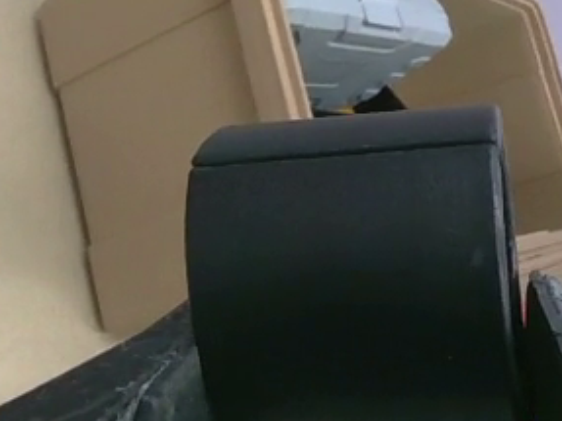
Quick one: depth of the surface at (x=122, y=36) in centimetres?
46.2 centimetres.
dist the surface at (x=132, y=151) to the surface at (x=145, y=44) in centimetres?
5.7 centimetres.
what is distance of the surface at (x=259, y=232) to the camera
(in centimetres)
11.0 centimetres.
the camera and the surface at (x=396, y=388) more than 20 centimetres apart? Answer yes or no.
No.
what is distance of the surface at (x=132, y=151) to the camera
(in centimetres)
46.1 centimetres.
I'd like the distance from the camera to the surface at (x=145, y=44). (in centimetres)
45.0 centimetres.
